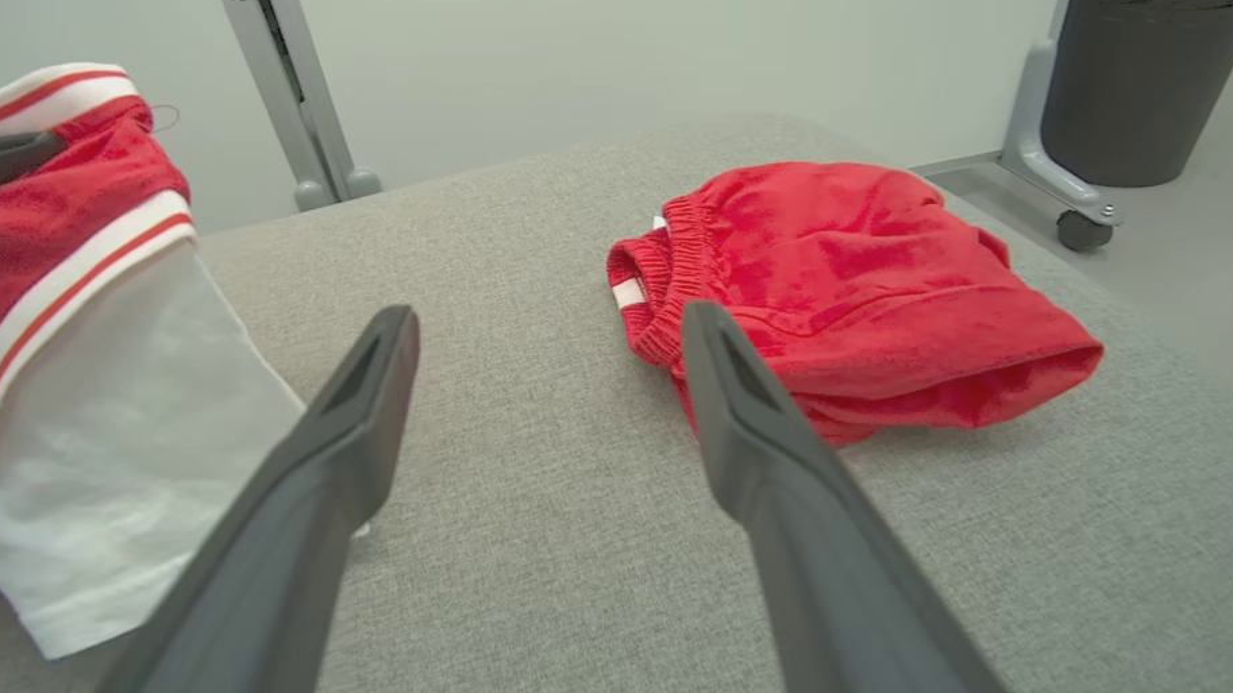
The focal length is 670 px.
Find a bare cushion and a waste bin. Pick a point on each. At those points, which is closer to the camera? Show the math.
Bare cushion: at (527, 597), depth ≈ 23.8 cm
Waste bin: at (1162, 56), depth ≈ 88.9 cm
Compare the depths: 23.8 < 88.9
Closer: bare cushion
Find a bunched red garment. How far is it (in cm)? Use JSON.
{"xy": [851, 300], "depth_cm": 26.1}
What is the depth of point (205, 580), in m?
0.062
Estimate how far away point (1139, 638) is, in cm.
20.2
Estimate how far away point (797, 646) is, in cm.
6.6
